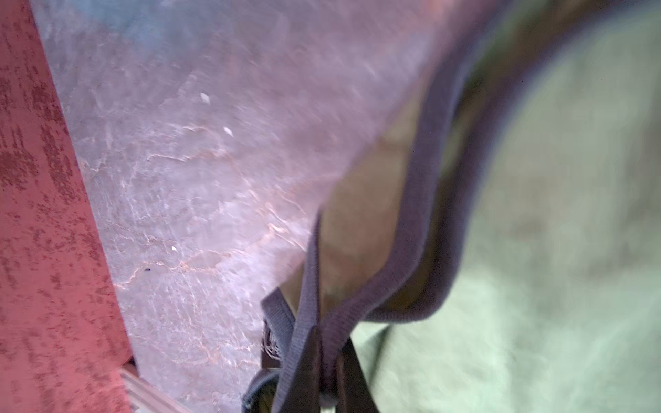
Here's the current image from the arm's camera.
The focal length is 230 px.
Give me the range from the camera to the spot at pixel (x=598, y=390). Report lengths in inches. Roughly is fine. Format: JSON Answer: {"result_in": 4}
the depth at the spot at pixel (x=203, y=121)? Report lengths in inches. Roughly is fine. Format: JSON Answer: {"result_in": 7}
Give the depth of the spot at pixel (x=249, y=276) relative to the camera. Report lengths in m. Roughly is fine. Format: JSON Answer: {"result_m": 0.19}
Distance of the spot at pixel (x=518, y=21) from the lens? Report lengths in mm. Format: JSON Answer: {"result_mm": 88}
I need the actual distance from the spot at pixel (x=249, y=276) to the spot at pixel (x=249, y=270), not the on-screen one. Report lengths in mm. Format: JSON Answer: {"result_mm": 5}
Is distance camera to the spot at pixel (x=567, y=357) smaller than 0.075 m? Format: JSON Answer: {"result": false}
